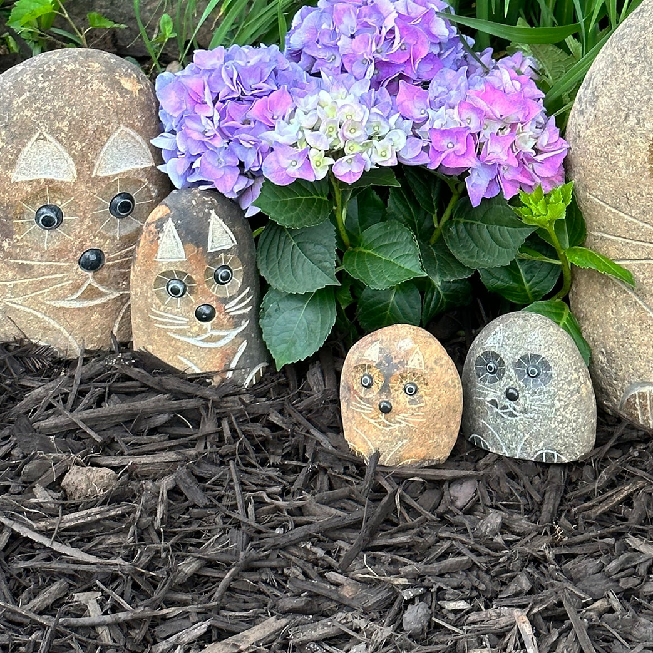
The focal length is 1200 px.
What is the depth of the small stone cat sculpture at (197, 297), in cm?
226.2
